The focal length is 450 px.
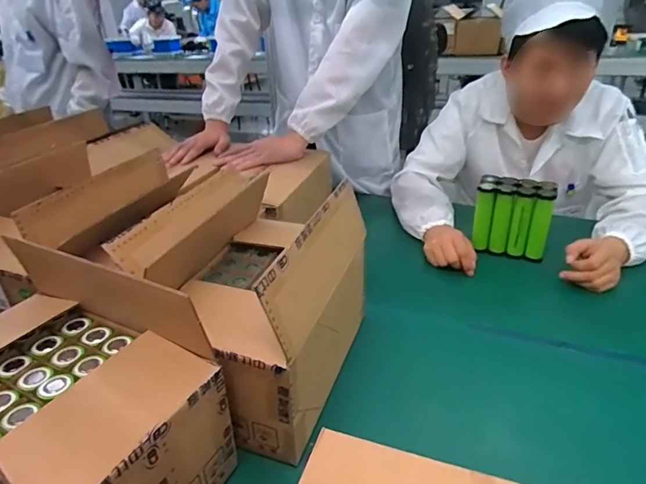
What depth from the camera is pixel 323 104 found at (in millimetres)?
930

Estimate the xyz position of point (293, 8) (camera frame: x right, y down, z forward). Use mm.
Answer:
(-68, -526, 1027)

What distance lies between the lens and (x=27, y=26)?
1.351 meters

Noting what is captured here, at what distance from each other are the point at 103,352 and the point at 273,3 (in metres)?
0.851

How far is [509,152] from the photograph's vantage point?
1.097m

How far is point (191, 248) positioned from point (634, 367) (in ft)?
2.081

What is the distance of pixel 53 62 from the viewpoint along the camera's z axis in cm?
137.6

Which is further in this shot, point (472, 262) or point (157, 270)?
point (472, 262)

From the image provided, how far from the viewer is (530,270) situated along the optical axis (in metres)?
0.877

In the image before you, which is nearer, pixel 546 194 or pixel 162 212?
pixel 162 212

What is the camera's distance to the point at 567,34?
0.860 meters

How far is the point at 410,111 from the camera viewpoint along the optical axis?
5.605 ft

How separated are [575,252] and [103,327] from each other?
2.479ft

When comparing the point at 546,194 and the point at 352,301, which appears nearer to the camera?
the point at 352,301

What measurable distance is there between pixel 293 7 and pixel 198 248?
28.04 inches

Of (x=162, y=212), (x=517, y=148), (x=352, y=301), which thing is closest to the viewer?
(x=162, y=212)

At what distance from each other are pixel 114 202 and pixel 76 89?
2.967 feet

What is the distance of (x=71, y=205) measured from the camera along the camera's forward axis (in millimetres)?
644

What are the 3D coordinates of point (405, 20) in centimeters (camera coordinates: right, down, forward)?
(17.6, -47.5, 97.1)

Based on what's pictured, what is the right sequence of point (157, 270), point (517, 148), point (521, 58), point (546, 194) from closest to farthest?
point (157, 270), point (546, 194), point (521, 58), point (517, 148)

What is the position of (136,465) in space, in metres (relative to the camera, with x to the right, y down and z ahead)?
(-0.155, 0.186, 0.377)

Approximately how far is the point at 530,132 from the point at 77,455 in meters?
1.071

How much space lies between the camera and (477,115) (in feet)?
3.564
